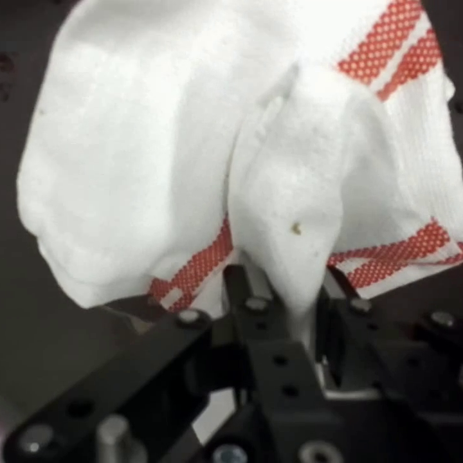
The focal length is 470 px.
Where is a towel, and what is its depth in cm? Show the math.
Position in the image: (241, 126)
Opposite edges: (21, 162), (460, 162)
Size in the image = 460 - 21 = 439 px
True size ≈ 14.3 cm
Depth = focal length · true size / size in the image = 470 · 14.3 / 439 = 15.3 cm
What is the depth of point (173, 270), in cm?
17.0
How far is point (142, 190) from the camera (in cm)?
15.6
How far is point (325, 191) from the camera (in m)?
0.139
